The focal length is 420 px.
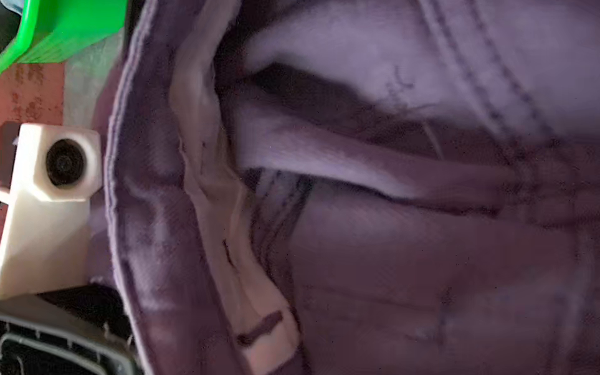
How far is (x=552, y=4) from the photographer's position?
0.087m

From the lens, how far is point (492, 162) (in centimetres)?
10.0

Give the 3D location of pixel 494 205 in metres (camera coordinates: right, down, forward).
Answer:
(0.038, 0.004, 0.100)

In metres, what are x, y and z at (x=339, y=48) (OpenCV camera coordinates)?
(0.008, -0.032, 0.115)

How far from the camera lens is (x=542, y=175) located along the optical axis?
3.72 inches

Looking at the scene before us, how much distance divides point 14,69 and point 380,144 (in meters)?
0.696

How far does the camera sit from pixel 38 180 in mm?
140

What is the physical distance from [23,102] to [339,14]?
678 millimetres

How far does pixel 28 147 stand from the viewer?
14.3cm

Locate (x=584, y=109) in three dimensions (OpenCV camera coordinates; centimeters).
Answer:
(4.6, -1.1, 8.9)

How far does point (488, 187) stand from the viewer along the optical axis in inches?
3.89

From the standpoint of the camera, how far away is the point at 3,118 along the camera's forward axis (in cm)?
58.8

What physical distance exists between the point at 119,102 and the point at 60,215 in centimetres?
8.4

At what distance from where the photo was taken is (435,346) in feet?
0.349

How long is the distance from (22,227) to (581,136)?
0.166 m

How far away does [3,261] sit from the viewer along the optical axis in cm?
14.5
